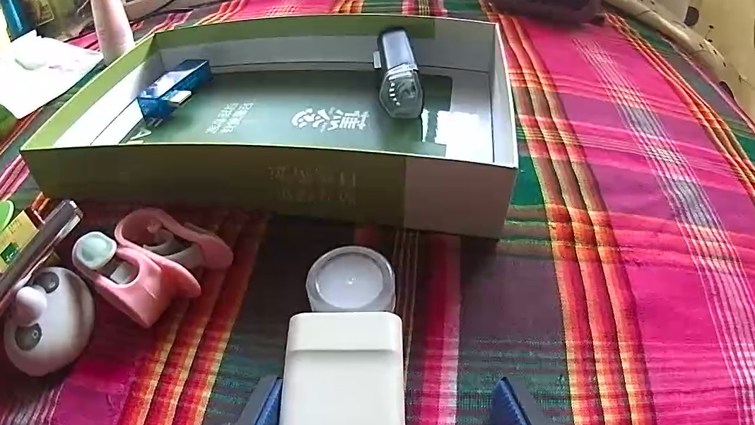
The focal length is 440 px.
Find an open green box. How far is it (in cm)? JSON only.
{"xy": [278, 186], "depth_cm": 16.0}
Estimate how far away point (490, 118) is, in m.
0.21
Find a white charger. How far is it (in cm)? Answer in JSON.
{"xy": [341, 387], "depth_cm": 10.7}
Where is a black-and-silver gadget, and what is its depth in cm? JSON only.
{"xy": [399, 80], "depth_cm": 19.8}
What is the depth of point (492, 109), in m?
0.22
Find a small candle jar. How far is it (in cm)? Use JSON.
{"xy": [352, 285], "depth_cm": 13.2}
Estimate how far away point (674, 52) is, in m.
0.33
